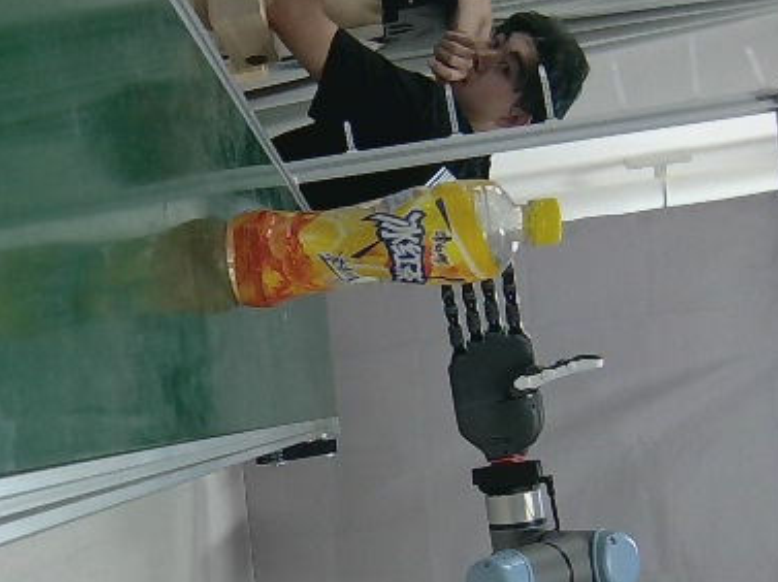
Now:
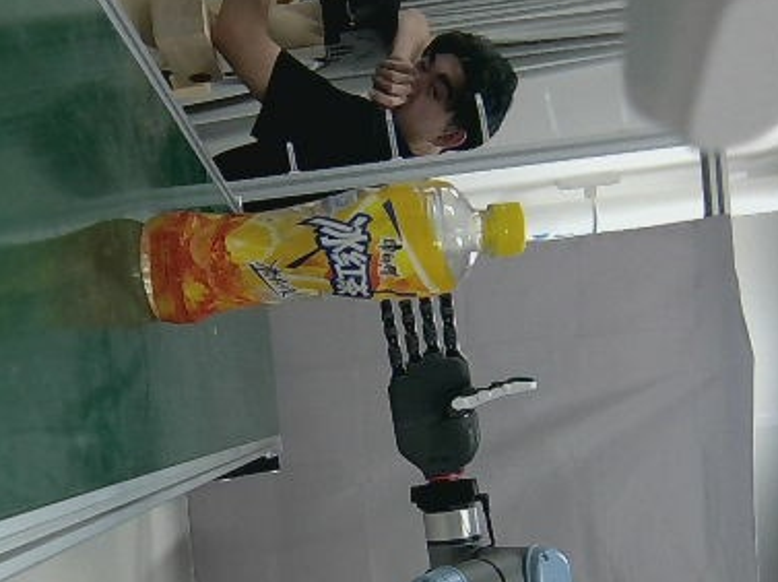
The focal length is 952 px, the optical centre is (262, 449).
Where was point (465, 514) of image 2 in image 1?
[528, 497]
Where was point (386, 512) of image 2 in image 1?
[447, 496]
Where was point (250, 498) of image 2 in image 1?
[309, 482]
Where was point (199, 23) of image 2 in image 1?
[254, 4]
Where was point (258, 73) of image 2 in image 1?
[315, 53]
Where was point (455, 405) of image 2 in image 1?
[517, 385]
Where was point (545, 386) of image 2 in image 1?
[613, 365]
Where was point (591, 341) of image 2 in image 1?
[661, 319]
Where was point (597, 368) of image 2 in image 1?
[668, 347]
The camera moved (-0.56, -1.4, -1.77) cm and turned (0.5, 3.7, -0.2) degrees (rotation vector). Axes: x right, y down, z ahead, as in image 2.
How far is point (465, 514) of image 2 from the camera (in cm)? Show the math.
Same point in image 1: (528, 497)
Lens distortion: small
With the camera's turn undone = (528, 497) rotated by (-0.5, -3.7, 0.2) degrees = (463, 505)
Disparity in y = 505 − 514 = -9 px, too small to triangulate
Estimated depth ≈ 120.3 cm
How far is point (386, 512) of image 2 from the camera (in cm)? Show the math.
Same point in image 1: (447, 496)
Lens distortion: small
With the camera's turn undone = (447, 496) rotated by (-0.5, -3.7, 0.2) degrees = (384, 504)
Disparity in y = 504 − 512 = -8 px, too small to triangulate
Estimated depth ≈ 159.0 cm
